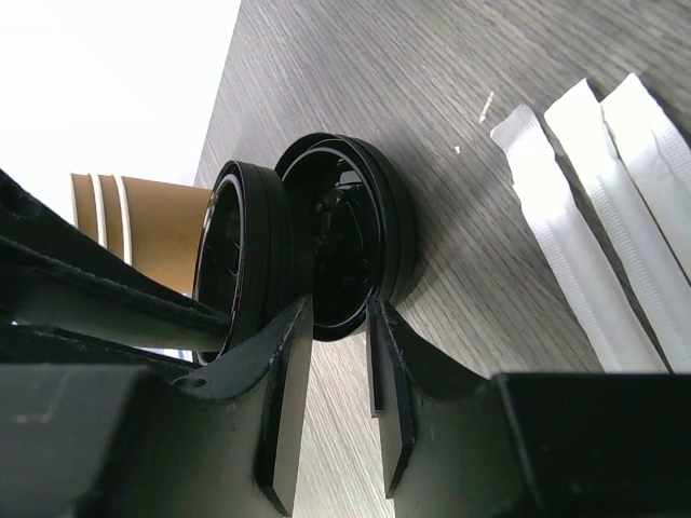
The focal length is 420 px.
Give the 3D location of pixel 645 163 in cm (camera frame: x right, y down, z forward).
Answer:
(7.5, -2.4, 10.6)

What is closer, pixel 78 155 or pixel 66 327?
pixel 66 327

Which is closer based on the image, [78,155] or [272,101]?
[272,101]

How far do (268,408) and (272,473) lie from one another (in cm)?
1.5

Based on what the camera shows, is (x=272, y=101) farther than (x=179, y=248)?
Yes

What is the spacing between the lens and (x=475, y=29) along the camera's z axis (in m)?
0.148

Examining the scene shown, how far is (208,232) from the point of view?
0.192 m

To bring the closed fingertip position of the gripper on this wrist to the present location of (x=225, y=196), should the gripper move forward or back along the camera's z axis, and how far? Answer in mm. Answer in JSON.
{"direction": "forward", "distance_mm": 34}

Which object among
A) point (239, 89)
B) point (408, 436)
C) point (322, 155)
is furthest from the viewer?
point (239, 89)

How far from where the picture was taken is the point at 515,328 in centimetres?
14.1

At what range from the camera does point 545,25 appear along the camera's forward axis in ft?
0.417

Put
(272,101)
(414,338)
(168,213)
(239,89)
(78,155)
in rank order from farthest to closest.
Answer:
(78,155), (239,89), (272,101), (168,213), (414,338)

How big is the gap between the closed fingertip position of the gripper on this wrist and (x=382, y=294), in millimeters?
21

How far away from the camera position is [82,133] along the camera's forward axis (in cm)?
42.7

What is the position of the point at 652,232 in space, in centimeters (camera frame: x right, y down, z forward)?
(7.7, -0.7, 10.5)

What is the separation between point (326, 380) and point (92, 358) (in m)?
0.149

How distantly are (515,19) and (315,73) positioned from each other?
0.125 meters

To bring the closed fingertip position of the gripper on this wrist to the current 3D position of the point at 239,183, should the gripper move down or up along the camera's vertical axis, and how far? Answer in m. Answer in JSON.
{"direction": "up", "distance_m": 0.046}

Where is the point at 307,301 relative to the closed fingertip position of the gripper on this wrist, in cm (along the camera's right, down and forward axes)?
(-1.1, -0.4, -0.7)

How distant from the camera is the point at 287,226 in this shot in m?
0.148

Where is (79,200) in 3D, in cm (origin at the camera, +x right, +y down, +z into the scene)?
(-14.3, -3.1, 22.4)

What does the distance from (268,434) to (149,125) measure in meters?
0.457

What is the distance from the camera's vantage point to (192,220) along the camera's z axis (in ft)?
0.858

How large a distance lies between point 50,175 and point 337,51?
1.284ft

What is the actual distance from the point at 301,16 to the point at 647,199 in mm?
212

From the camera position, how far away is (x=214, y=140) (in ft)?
1.228

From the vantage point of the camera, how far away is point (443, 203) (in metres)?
0.164
